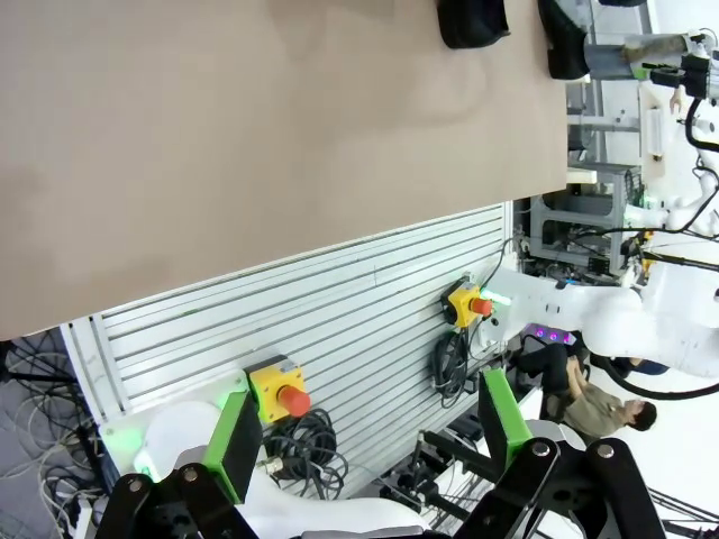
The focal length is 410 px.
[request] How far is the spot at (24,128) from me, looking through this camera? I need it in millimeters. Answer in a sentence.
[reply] In camera coordinates, the spot at (24,128) has a depth of 243 mm.
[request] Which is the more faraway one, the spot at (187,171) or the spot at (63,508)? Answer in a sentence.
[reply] Out of the spot at (187,171) and the spot at (63,508), the one further from the camera is the spot at (63,508).
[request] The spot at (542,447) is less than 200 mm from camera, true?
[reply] Yes.
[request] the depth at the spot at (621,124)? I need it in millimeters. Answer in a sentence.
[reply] The camera sees the spot at (621,124) at a depth of 2059 mm.
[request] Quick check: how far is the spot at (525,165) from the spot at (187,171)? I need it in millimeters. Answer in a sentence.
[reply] The real-world distance between the spot at (525,165) and the spot at (187,171) is approximately 696 mm.
